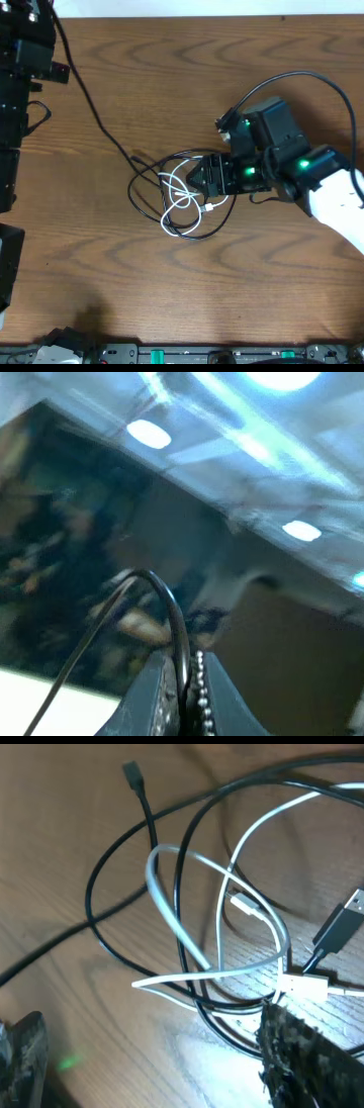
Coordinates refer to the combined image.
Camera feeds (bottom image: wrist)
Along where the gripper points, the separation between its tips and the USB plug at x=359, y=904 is 9.8 cm.
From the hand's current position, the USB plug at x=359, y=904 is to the right.
